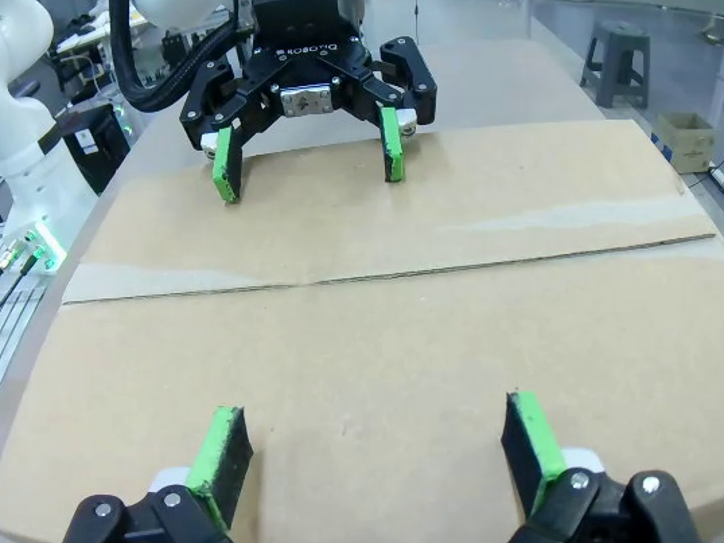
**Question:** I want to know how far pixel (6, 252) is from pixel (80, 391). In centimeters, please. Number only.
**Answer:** 60.2

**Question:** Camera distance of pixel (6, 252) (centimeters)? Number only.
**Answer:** 60.5

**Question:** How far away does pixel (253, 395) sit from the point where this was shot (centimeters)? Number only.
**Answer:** 17.7

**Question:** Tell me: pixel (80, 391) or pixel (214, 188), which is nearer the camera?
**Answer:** pixel (80, 391)

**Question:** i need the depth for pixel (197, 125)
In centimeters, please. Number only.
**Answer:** 26.7

